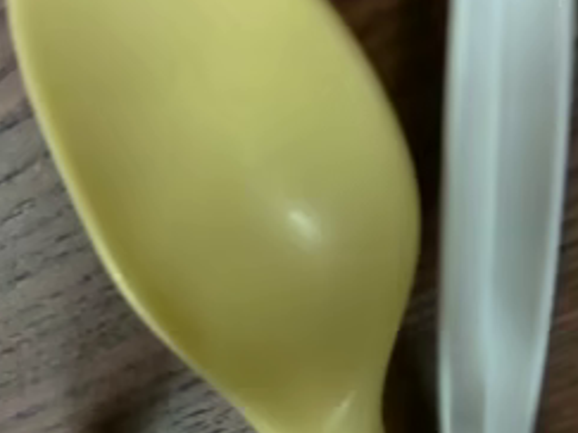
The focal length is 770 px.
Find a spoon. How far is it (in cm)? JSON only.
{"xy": [208, 96], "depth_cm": 6.9}
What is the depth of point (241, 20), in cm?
6.7
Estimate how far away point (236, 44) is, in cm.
6.7
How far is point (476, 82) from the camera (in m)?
0.075
